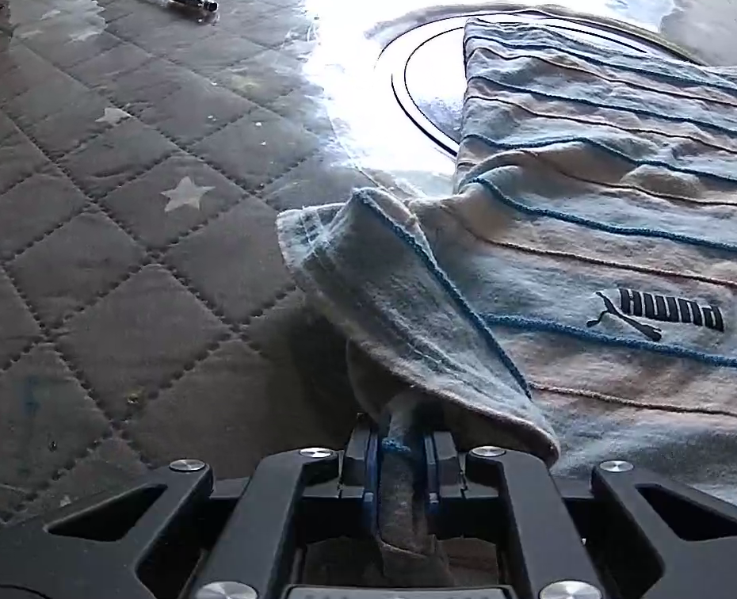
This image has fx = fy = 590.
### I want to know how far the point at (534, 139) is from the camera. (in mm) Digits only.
284

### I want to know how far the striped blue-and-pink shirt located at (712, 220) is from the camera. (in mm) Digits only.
243

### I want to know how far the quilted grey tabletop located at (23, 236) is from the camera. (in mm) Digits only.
237

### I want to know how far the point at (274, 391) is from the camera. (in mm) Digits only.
187

